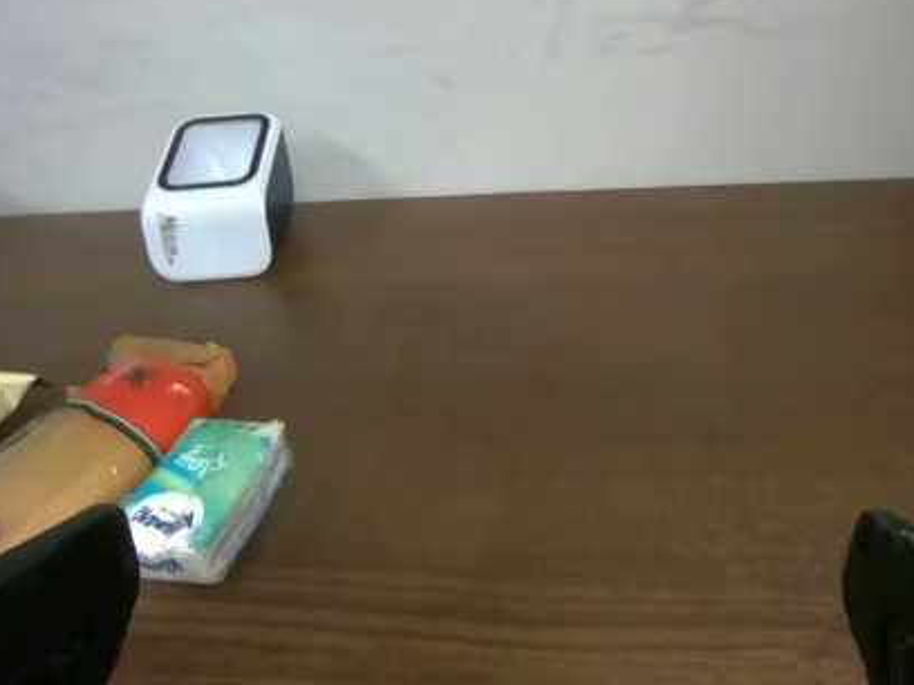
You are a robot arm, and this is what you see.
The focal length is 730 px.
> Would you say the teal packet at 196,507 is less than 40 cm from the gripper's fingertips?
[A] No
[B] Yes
[B] Yes
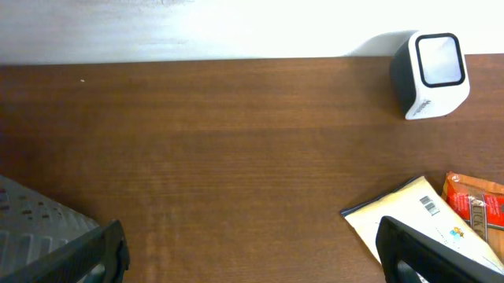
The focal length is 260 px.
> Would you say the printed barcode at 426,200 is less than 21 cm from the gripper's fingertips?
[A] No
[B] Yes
[A] No
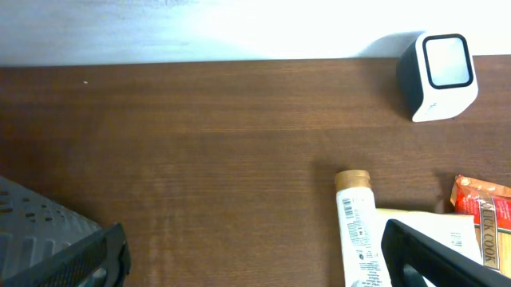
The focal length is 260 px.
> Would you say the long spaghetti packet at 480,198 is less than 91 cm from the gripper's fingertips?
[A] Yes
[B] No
[A] Yes
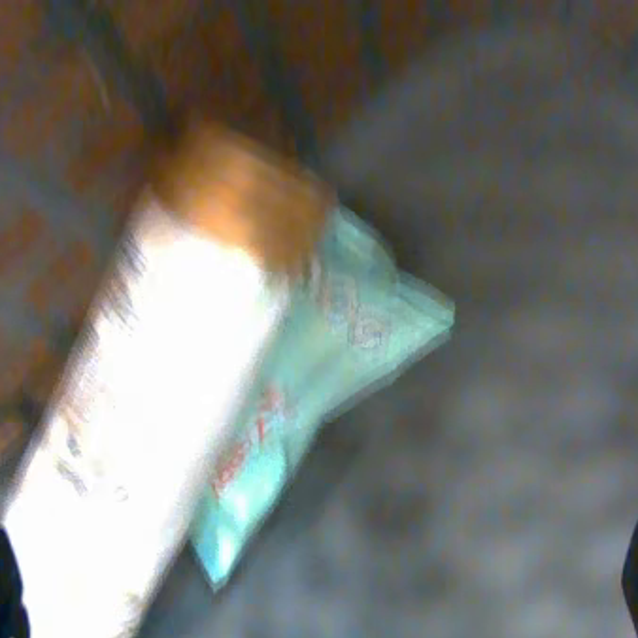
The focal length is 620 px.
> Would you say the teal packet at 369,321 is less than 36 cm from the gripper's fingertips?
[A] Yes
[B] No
[A] Yes
